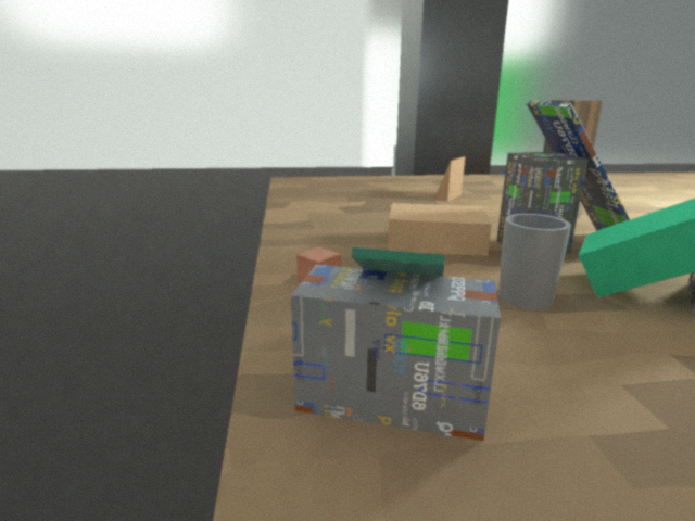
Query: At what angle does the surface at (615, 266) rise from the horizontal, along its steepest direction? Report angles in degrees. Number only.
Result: 90
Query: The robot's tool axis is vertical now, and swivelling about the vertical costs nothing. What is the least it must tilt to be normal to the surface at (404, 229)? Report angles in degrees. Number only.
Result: 90
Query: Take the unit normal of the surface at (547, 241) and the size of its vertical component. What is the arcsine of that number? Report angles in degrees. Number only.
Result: 1
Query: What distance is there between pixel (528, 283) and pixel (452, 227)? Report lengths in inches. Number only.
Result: 5.6
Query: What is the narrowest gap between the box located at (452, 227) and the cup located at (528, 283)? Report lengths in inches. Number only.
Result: 3.3
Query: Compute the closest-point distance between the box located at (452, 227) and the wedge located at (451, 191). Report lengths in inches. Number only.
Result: 7.4
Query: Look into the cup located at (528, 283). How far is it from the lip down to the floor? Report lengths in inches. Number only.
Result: 2.7
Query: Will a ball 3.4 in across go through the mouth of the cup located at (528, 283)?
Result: no
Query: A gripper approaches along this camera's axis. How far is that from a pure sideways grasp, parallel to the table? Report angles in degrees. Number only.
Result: 21
